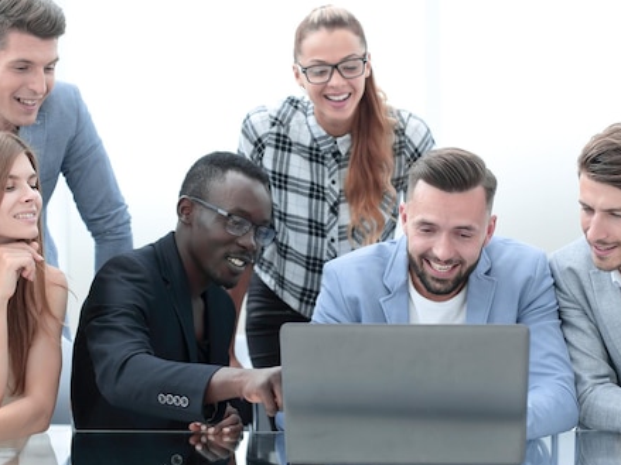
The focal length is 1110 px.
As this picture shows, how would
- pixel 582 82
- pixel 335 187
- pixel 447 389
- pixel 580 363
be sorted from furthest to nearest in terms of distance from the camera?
pixel 582 82 > pixel 335 187 > pixel 580 363 > pixel 447 389

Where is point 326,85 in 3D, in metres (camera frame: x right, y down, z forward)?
(0.04, -0.40, 3.05)

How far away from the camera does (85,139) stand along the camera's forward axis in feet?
10.2

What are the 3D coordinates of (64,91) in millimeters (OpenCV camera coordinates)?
(-681, -392, 3070)

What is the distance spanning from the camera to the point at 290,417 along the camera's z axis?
72.9 inches

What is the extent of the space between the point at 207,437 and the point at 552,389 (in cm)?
74

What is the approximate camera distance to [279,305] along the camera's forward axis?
325 centimetres

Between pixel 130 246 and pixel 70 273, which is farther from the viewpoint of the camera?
pixel 70 273

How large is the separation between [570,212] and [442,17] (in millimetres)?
982

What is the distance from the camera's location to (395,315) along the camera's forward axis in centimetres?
258

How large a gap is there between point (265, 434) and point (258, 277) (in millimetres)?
1092

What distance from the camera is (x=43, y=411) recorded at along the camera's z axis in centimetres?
242

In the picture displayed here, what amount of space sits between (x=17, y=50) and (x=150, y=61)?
1947mm

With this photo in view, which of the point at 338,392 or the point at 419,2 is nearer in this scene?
the point at 338,392

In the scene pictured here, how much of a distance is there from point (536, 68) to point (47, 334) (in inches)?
108

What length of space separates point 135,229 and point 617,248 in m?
2.72

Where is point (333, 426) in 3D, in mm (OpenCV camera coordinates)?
(38, 321, 1839)

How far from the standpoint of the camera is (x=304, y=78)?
308 cm

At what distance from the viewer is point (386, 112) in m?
3.17

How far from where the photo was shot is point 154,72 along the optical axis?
15.6ft

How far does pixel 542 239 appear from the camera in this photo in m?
4.69

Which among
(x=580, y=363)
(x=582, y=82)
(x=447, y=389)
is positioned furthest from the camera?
(x=582, y=82)

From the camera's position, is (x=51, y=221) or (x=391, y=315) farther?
(x=51, y=221)
